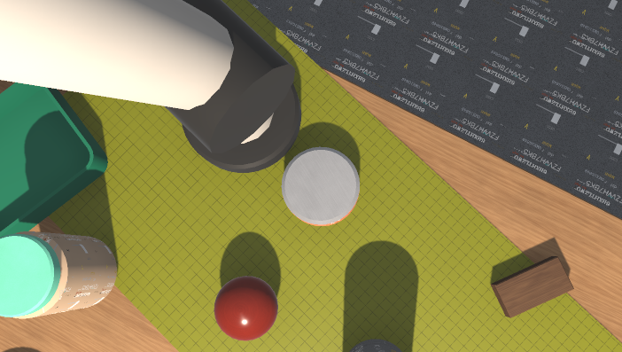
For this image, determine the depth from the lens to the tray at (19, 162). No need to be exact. 650 mm
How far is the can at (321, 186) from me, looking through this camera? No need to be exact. 590 mm
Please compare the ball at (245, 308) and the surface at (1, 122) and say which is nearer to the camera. the ball at (245, 308)
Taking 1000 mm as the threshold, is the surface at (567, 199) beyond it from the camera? no
